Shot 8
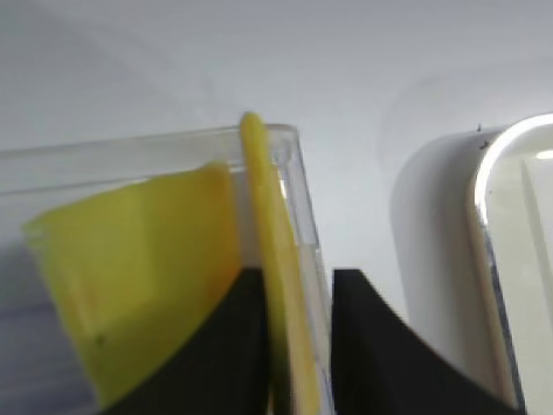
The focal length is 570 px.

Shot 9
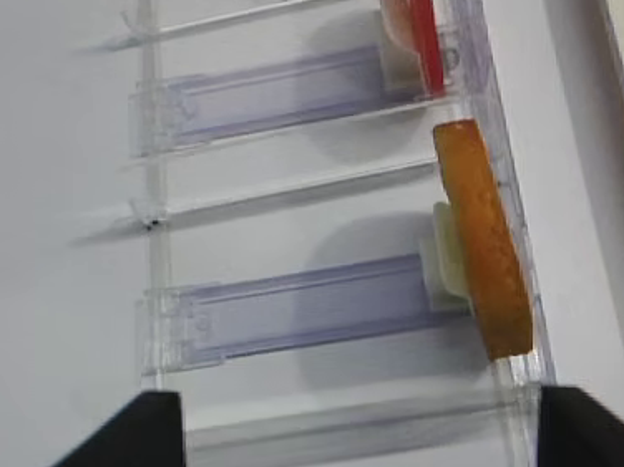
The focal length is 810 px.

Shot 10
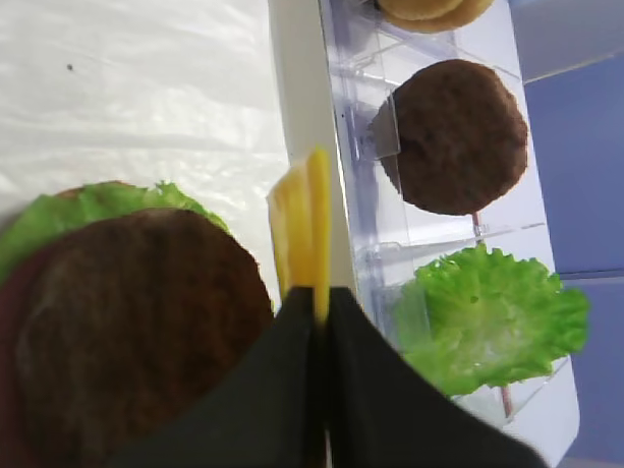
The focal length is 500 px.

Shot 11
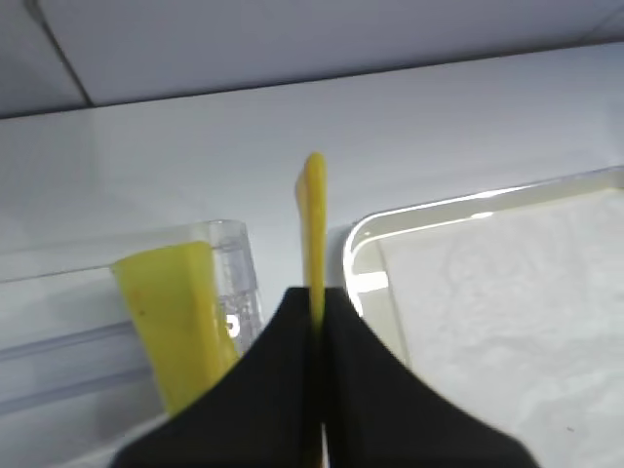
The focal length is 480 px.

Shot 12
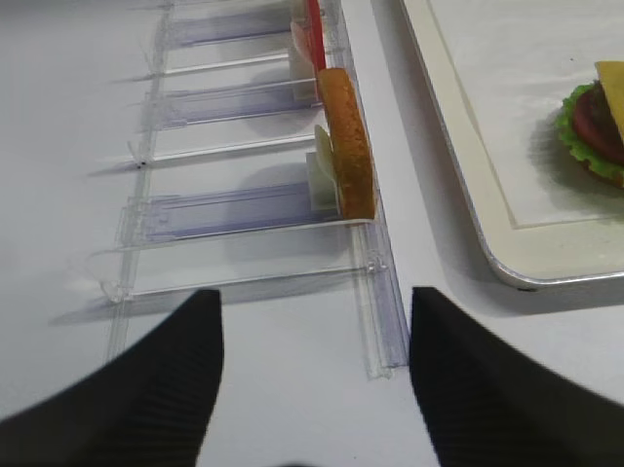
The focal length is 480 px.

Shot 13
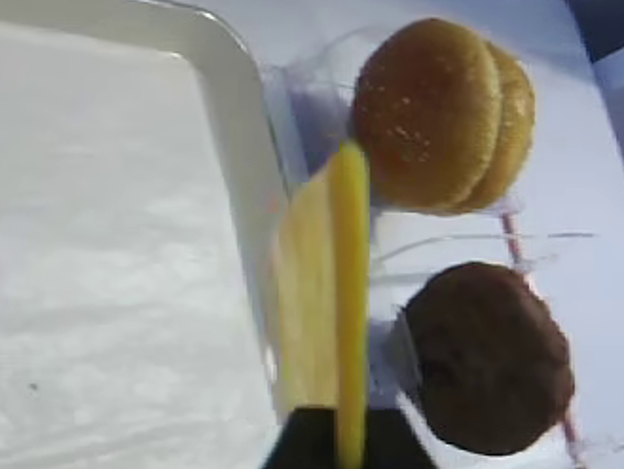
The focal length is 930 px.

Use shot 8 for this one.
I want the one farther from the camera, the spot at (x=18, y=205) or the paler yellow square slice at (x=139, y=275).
the spot at (x=18, y=205)
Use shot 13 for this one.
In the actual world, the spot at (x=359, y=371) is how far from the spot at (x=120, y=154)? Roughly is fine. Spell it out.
twelve inches
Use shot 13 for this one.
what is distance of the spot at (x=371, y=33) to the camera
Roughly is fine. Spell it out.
twenty-two inches
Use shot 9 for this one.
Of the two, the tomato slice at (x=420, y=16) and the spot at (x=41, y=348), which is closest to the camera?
the tomato slice at (x=420, y=16)
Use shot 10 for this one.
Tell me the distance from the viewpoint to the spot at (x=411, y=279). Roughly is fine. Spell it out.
twelve inches
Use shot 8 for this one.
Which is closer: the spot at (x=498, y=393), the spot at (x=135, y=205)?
the spot at (x=135, y=205)
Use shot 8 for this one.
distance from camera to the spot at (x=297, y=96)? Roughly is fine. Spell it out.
eight inches
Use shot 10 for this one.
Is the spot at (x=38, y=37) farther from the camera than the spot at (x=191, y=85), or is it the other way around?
the spot at (x=191, y=85)
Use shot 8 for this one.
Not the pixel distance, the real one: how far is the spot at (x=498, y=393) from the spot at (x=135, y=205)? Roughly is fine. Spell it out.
six inches
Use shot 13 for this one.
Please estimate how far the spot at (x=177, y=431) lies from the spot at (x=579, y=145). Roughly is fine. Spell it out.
seventeen inches
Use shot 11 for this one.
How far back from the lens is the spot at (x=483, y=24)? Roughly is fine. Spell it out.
thirteen inches
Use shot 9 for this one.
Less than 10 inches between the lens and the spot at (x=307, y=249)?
nope
